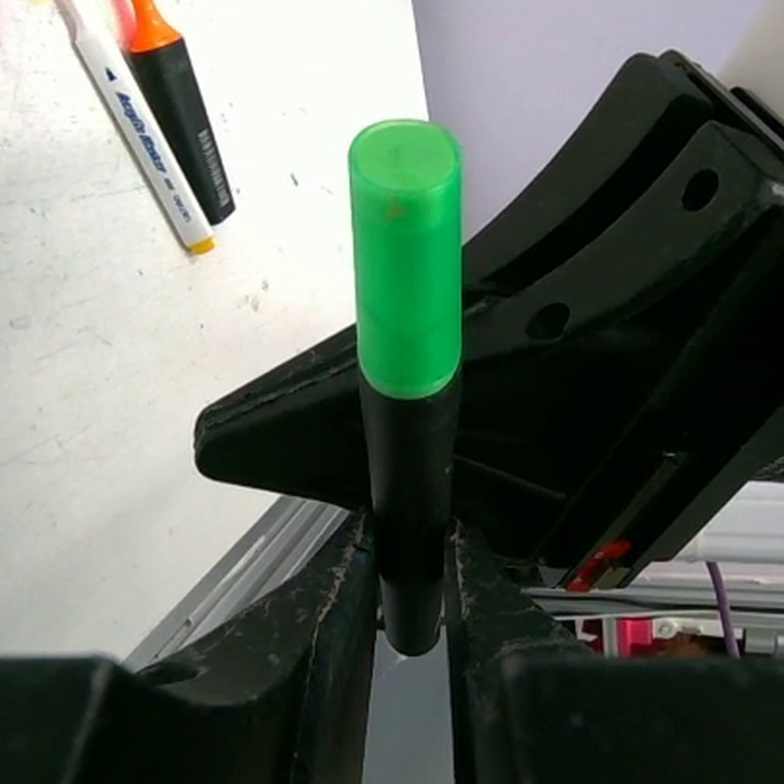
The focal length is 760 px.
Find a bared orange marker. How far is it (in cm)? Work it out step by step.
Location: (159, 60)
Edge pixels: (150, 108), (200, 92)
Size in pixels = √((200 − 150)² + (108 − 92)²) = 52 px
Real size ≈ 2.2 cm
Depth = focal length × real size ÷ size in pixels = 760 × 2.2 ÷ 52 = 32.2 cm
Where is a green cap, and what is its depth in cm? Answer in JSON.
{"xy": [404, 161], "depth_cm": 8.5}
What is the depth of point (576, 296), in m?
0.135
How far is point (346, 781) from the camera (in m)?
0.098
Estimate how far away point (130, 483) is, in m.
0.298
